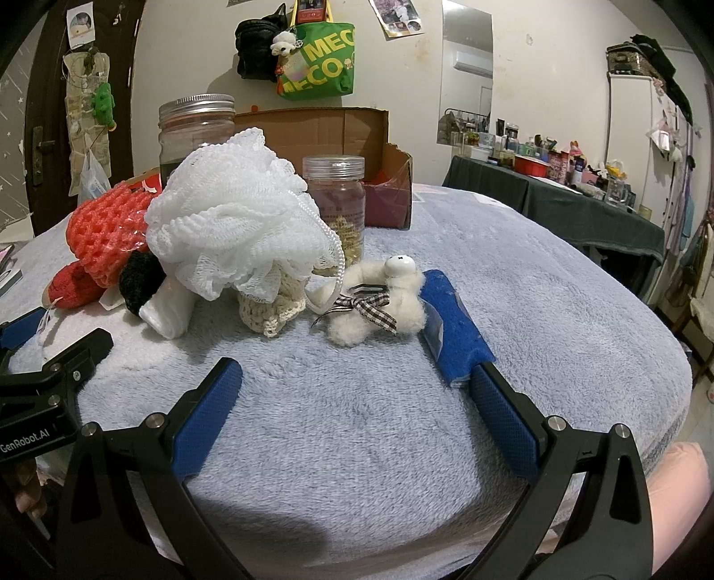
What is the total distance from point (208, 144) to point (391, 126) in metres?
1.270

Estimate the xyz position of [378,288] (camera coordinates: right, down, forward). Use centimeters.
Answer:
(1.2, 0.2, 14.0)

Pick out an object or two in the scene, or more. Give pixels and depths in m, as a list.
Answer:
- cluttered table [557, 191]: 0.677 m
- blue sponge [451, 321]: 0.123 m
- small cream plush [379, 304]: 0.125 m
- plastic jar [335, 200]: 0.163 m

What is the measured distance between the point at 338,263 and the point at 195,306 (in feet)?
0.305

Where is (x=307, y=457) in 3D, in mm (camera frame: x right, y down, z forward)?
(-16, 57, 77)

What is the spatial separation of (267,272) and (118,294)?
0.426 ft

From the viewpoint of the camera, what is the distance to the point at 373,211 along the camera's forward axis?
254 mm

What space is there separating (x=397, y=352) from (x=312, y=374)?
0.040 m

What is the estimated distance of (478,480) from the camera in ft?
0.223

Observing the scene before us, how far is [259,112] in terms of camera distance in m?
0.411

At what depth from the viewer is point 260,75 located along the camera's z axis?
921mm

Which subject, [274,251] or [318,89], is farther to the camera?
[318,89]

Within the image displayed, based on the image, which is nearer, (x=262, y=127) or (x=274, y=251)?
(x=274, y=251)

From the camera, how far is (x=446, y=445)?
3.21 inches

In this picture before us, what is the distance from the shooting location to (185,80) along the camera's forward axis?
37.29 inches

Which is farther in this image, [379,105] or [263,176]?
[379,105]

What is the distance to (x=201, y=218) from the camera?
0.086m

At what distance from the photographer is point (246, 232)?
9.3cm
